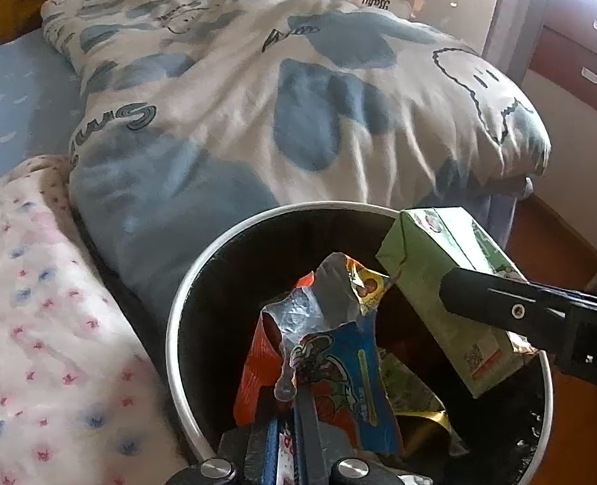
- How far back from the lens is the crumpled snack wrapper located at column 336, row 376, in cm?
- roughly 11.5 centimetres
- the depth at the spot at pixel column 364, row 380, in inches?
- roughly 4.5 inches
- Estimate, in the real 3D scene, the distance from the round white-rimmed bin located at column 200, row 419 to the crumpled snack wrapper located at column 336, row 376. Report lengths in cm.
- roughly 5.8 centimetres
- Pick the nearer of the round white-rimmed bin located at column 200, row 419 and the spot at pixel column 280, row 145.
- the round white-rimmed bin located at column 200, row 419
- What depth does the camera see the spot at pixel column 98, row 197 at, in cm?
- roughly 25.8 centimetres
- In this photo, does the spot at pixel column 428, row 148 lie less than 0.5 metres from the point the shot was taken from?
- yes
